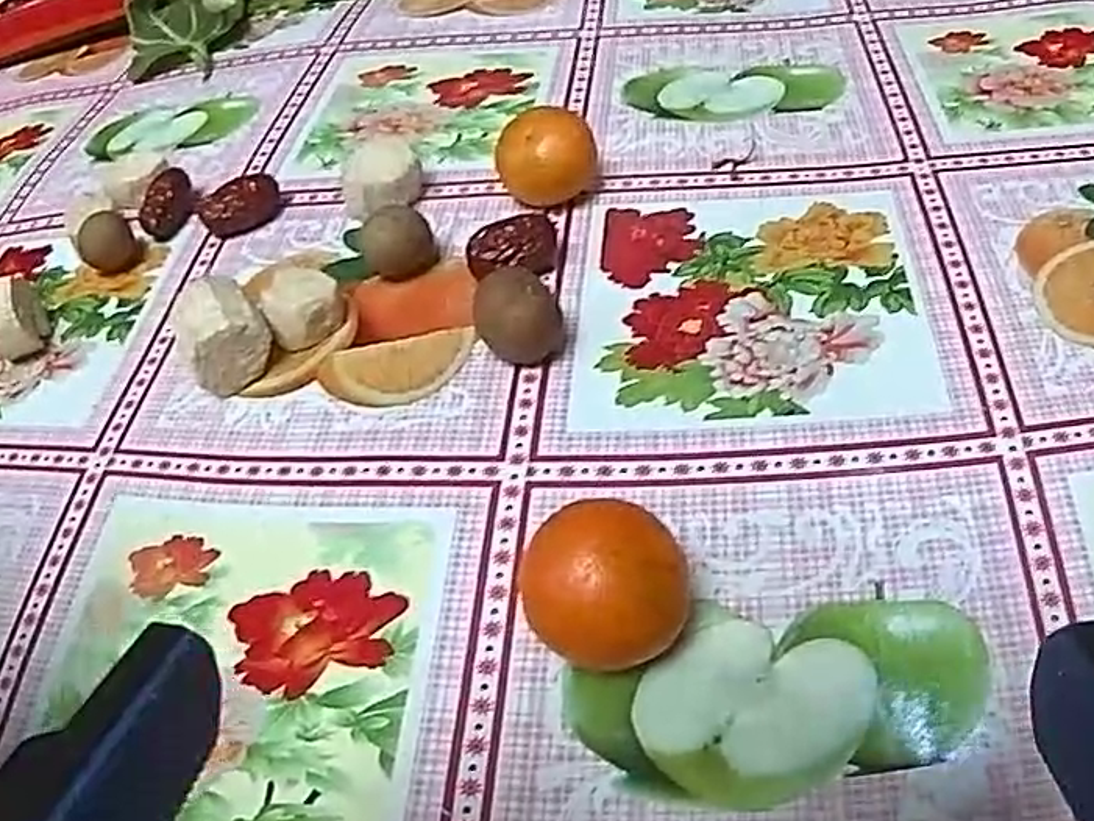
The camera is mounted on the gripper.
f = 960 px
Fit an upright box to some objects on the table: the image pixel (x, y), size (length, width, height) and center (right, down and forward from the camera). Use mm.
1. brown round nut: [518, 317]; [20, 16, 20]; [-6, -22, 252] mm

